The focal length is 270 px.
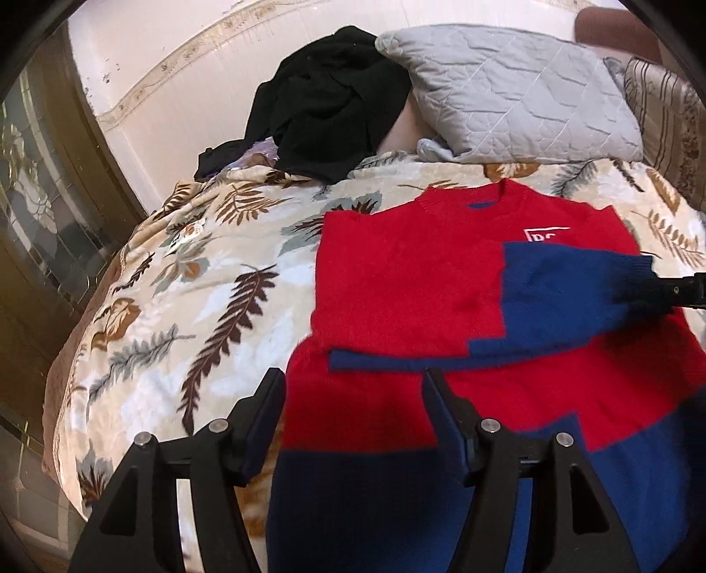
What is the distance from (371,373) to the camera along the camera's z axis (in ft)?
0.597

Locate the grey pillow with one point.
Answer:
[521, 93]

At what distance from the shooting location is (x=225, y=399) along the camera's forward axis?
0.661ft

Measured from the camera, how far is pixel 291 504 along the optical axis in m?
0.126

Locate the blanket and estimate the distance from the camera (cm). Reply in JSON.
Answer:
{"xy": [185, 282], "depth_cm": 34.7}

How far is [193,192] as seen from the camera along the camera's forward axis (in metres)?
0.574

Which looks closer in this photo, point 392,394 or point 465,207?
point 392,394

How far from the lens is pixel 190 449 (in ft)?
0.202

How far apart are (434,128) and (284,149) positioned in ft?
1.021

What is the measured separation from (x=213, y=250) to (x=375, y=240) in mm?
265

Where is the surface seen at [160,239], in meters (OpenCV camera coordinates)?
(-0.448, -0.149, 0.507)

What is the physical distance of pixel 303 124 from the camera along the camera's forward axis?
1.491 feet

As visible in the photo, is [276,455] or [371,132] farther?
[371,132]

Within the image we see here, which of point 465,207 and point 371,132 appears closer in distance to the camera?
point 465,207

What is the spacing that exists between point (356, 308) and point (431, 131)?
44.8cm

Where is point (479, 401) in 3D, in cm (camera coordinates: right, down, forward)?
(8.2, 6.3, 15.3)

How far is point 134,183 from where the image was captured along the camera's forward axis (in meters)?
0.815

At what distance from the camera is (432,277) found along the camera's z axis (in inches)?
8.41

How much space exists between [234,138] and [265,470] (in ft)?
3.299
